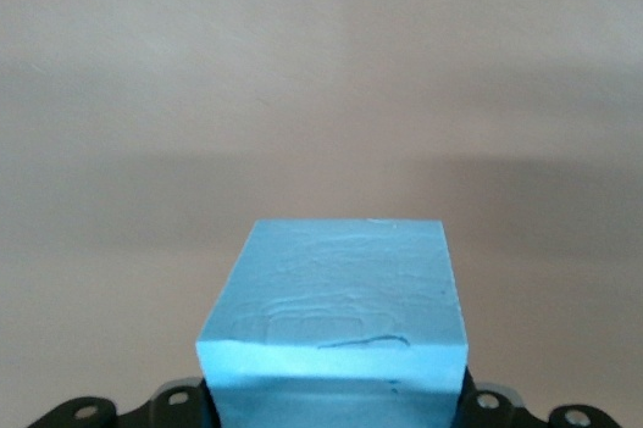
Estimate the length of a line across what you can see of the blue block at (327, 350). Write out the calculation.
Physical span ≈ 6.3 cm
Edge pixels: (198, 350), (466, 350)
Apparent span = 466 − 198 = 268 px
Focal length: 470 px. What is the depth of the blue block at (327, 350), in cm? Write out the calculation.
Depth = focal length × physical span ÷ apparent span = 470 × 6.3 ÷ 268 = 11.0 cm
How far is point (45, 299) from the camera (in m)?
0.39
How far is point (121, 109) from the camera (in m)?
0.35
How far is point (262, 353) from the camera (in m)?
0.11
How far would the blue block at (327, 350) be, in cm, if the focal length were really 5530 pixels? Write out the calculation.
Depth = focal length × physical span ÷ apparent span = 5530 × 6.3 ÷ 268 = 130.0 cm
